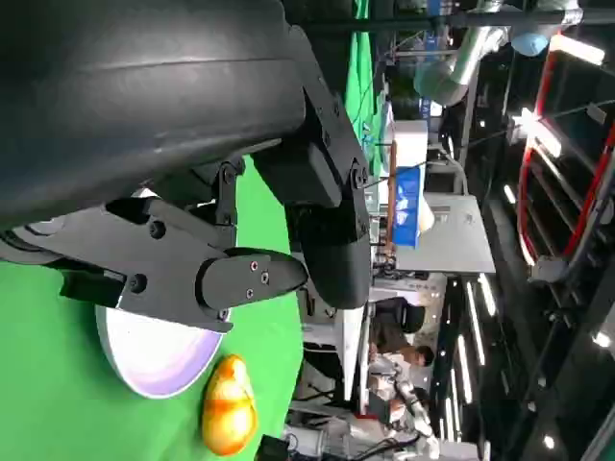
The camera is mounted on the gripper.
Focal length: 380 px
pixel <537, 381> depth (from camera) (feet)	13
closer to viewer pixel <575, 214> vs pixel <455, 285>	pixel <575, 214>
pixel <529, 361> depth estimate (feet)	14
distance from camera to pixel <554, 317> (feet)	13
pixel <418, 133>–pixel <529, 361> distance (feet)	11
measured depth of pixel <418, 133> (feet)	7
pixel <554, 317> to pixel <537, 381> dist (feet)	2
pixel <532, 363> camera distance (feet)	13
